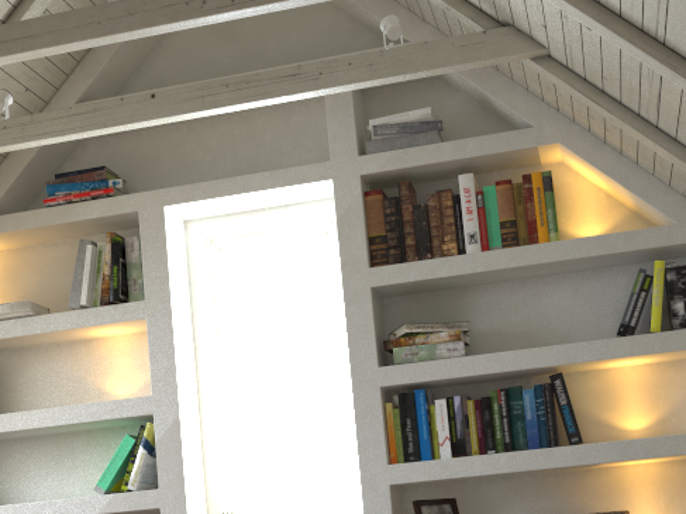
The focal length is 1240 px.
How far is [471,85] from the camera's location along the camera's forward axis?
420cm

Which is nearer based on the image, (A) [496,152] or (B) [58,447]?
(A) [496,152]

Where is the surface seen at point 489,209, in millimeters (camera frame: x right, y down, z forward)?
(478, -151, 4122)

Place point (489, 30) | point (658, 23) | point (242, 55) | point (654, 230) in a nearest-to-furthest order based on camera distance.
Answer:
point (658, 23), point (489, 30), point (654, 230), point (242, 55)

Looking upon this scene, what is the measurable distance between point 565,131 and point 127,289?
1.58 m

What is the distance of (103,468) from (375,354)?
1.12 meters

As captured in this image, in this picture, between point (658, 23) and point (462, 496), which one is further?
point (462, 496)

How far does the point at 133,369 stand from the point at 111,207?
0.58 meters

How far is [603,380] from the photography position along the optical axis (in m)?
4.07

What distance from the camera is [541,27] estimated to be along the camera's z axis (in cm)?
346

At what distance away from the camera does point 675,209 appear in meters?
3.94

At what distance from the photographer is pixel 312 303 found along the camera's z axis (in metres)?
4.52

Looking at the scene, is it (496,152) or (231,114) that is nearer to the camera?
(496,152)

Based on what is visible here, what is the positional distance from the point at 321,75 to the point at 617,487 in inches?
63.5

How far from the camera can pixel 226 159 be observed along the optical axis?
4.53m

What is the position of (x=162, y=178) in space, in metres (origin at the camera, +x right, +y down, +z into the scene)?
(-0.66, -0.28, 4.57)

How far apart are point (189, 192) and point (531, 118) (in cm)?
118

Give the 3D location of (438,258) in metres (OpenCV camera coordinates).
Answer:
(0.31, 0.01, 4.07)

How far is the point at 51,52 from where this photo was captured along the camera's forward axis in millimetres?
3278

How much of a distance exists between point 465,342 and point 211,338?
0.95 m

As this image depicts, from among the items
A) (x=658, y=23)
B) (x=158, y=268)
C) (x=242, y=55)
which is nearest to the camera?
(x=658, y=23)

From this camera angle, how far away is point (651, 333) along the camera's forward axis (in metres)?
3.95

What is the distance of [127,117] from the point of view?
3.83m
